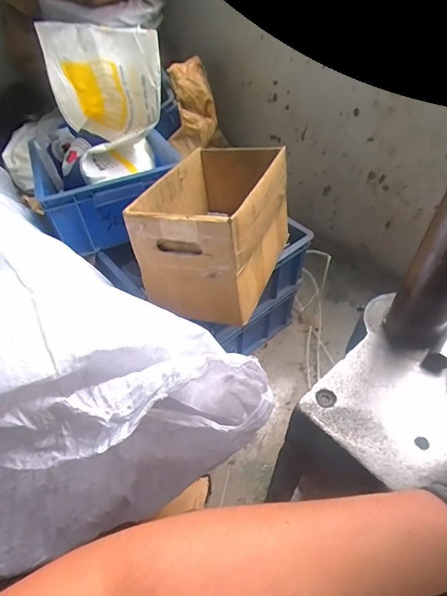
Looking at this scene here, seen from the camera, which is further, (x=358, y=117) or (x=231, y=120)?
(x=231, y=120)

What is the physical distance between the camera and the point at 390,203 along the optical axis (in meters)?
1.076

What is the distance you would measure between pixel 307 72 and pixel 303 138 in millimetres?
174

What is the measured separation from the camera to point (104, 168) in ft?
2.733

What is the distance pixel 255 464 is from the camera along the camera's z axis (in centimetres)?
82.0

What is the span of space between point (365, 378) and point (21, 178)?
1.263 m

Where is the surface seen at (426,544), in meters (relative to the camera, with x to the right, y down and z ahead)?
(0.130, 0.158, 0.251)

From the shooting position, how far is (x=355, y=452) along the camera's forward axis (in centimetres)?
39.4

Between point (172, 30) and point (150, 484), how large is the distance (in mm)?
1322

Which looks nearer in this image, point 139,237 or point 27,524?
point 27,524

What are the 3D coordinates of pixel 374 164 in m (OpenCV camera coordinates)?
(0.406, -0.357, 1.052)

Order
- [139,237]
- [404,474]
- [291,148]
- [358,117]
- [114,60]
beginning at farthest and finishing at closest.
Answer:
[291,148], [358,117], [114,60], [139,237], [404,474]

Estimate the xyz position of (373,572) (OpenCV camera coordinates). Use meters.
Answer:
(0.092, 0.169, 0.242)

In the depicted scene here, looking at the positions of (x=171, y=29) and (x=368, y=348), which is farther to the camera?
(x=171, y=29)

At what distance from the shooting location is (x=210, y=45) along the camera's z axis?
4.005 feet

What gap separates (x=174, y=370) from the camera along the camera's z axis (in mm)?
413

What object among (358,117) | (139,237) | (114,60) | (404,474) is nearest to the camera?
(404,474)

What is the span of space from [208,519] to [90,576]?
0.074 metres

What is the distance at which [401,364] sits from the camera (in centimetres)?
46.8

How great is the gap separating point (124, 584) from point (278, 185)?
0.639 metres

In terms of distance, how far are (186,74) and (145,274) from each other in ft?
2.248

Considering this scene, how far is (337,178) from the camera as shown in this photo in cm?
115.7

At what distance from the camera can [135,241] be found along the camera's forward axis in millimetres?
631
